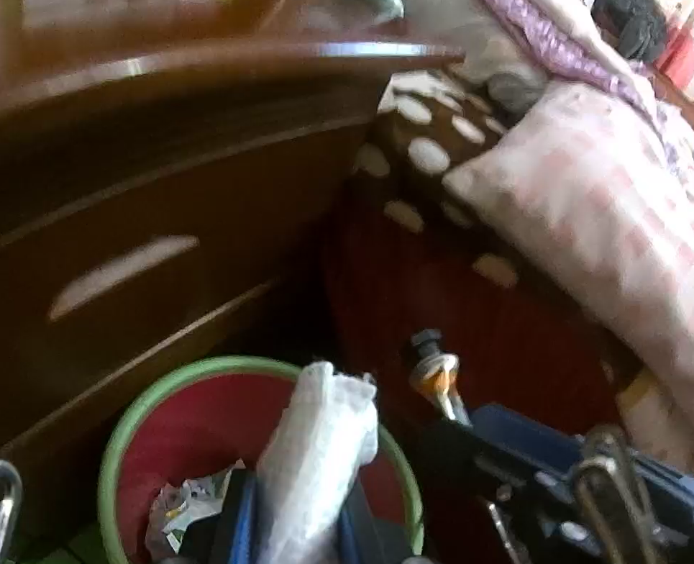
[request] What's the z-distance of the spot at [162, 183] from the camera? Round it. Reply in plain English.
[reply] The photo places the spot at [162, 183] at a depth of 19 cm.
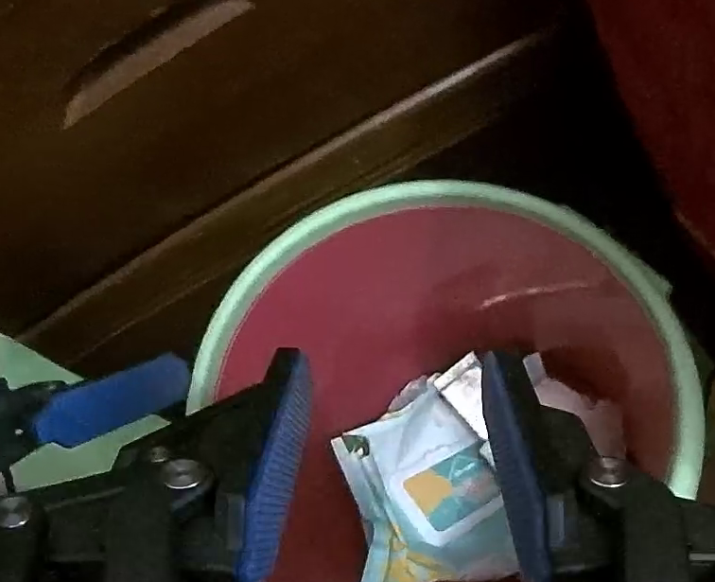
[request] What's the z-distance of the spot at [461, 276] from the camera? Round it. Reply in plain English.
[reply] The photo places the spot at [461, 276] at a depth of 36 cm.
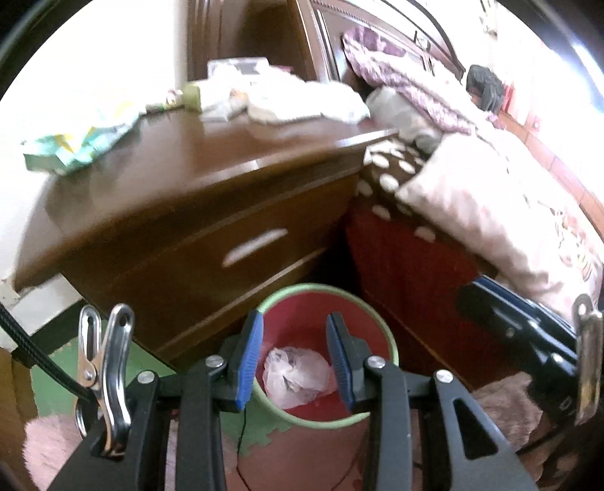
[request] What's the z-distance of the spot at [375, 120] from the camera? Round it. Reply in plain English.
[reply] The photo places the spot at [375, 120] at a depth of 28 cm.
